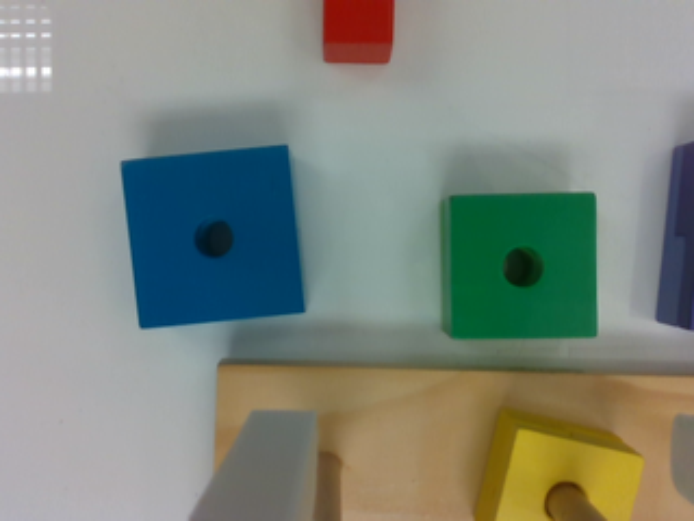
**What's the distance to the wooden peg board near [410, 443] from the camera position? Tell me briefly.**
Roughly 28.9 cm from the viewpoint.

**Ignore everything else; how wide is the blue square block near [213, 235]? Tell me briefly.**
About 6.7 cm across.

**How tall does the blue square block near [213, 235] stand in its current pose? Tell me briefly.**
Its top is 2.9 cm up.

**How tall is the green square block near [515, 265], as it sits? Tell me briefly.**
Its top is 3.0 cm up.

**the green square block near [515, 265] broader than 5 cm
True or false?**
True.

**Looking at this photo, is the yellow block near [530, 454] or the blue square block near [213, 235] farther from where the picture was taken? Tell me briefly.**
The blue square block.

